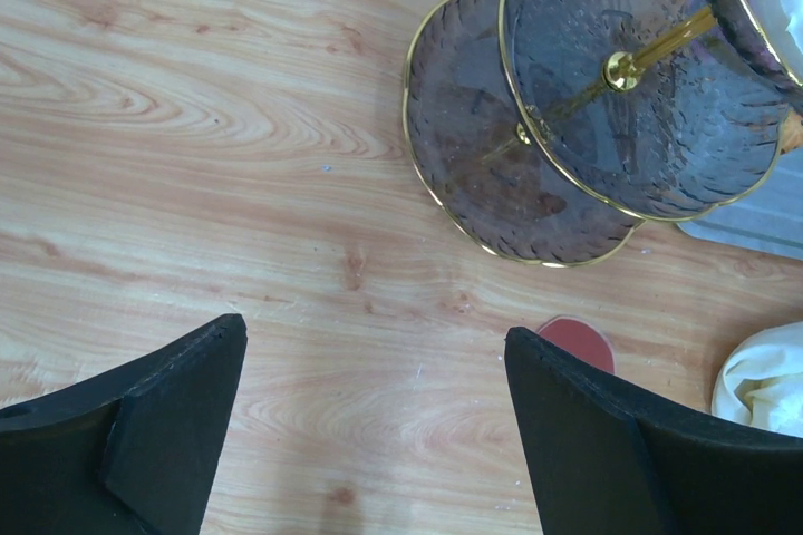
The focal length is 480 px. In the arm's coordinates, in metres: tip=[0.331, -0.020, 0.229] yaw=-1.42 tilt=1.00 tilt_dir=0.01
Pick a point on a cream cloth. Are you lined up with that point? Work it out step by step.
Cream cloth: pixel (776, 395)
Where the gripper would land, going straight down: (314, 327)
Error right in the picture ≈ 0.358 m
Error up in the picture ≈ -0.045 m
Picture right, in the arm's axes = (cos(yaw), sin(yaw)) = (cos(-1.42), sin(-1.42)) = (0.150, -0.989)
Picture up, in the arm's axes = (-sin(yaw), cos(yaw)) = (0.989, 0.150)
Move = error right × picture right + error up × picture up = 0.358 × (0.150, -0.989) + (-0.045) × (0.989, 0.150) = (0.009, -0.361) m
Target = tip + move = (0.331, -0.020) + (0.009, -0.361) = (0.340, -0.381) m
Length of the move = √(0.009² + (-0.361)²) = 0.361 m
Lined up (within 0.02 m)? 0.361 ≥ 0.02, so no
